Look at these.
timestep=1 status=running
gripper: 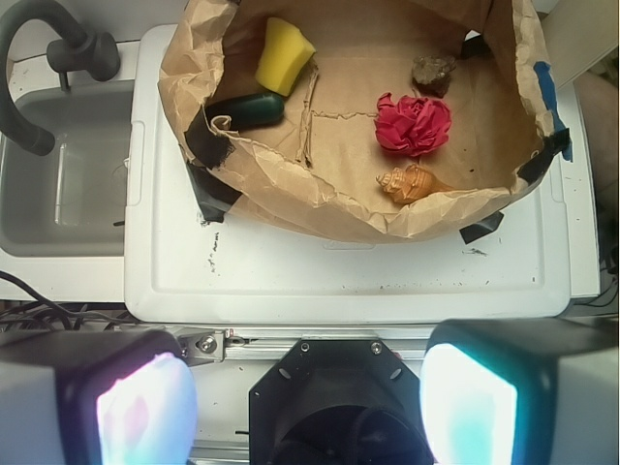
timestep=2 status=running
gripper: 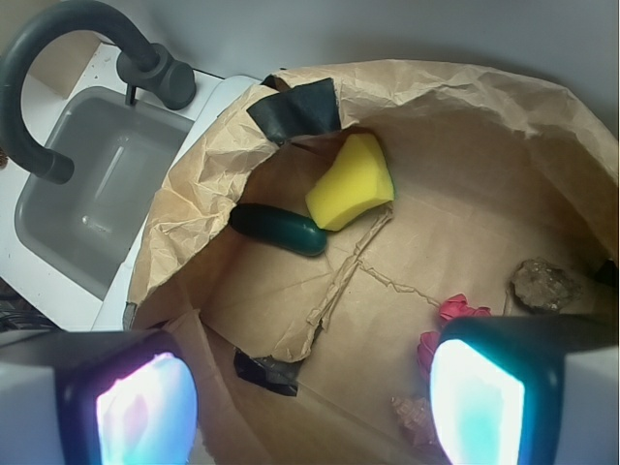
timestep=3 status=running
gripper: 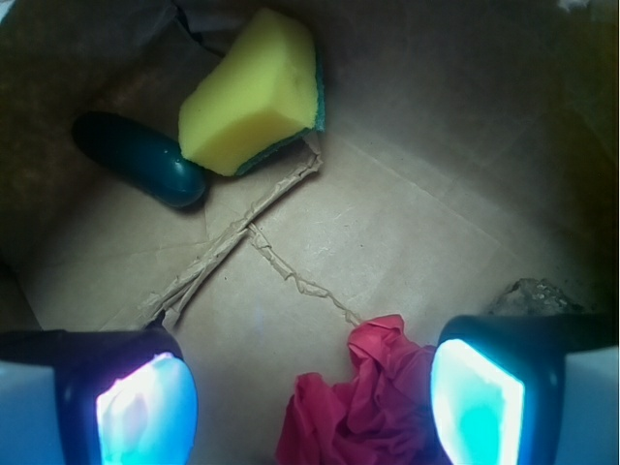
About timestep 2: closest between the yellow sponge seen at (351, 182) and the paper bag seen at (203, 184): the paper bag
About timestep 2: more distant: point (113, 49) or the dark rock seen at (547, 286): point (113, 49)
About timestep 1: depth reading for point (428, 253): 29.2 centimeters
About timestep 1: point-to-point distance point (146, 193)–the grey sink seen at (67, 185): 12.1 centimeters
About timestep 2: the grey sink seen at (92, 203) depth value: 33.7 centimeters
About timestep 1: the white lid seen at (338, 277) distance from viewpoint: 29.3 centimeters
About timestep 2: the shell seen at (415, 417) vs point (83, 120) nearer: the shell seen at (415, 417)
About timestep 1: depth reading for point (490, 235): 29.3 centimeters
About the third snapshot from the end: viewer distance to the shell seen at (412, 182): 25.9 centimeters
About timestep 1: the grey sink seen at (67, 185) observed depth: 34.8 centimeters
